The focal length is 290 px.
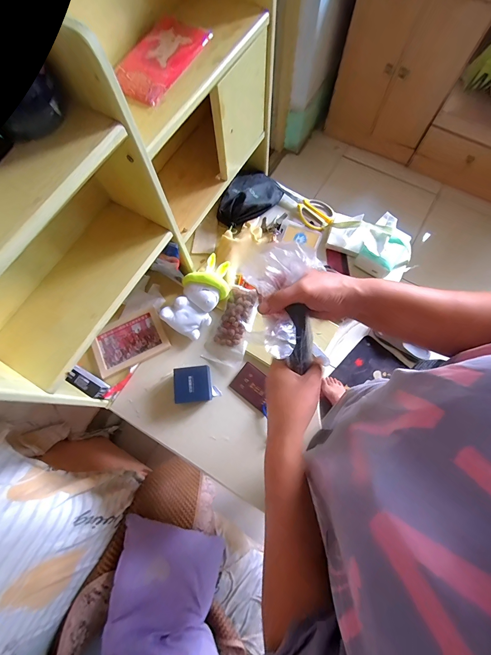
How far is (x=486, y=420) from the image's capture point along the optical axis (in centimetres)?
18.4

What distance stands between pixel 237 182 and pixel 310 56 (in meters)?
1.26

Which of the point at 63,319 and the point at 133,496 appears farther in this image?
the point at 133,496

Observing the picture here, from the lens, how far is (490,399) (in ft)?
0.62

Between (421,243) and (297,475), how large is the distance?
2514 mm

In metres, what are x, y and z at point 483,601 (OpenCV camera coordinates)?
(0.114, 0.131, 0.138)

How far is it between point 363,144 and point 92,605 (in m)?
2.61

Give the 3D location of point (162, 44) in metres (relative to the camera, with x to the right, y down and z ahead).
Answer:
(-0.133, -0.454, 0.461)

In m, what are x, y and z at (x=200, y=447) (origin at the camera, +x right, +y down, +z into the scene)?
(-0.099, 0.267, 0.640)

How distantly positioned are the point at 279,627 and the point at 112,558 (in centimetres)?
76.4

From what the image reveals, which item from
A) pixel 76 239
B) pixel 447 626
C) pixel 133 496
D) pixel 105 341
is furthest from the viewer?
pixel 133 496

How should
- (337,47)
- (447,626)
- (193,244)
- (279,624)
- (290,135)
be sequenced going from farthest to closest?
(290,135)
(337,47)
(193,244)
(279,624)
(447,626)

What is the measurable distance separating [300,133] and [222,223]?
150.9 cm

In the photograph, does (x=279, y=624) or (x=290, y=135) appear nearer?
(x=279, y=624)

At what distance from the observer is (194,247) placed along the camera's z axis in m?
0.79

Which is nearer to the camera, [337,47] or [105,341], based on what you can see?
[105,341]

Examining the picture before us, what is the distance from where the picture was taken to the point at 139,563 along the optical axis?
0.78m

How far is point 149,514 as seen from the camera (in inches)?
33.83

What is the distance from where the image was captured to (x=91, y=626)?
2.512 feet

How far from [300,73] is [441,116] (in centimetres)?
78.8

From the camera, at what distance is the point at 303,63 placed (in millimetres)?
1520

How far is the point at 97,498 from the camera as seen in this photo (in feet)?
2.48

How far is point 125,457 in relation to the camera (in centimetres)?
113.3
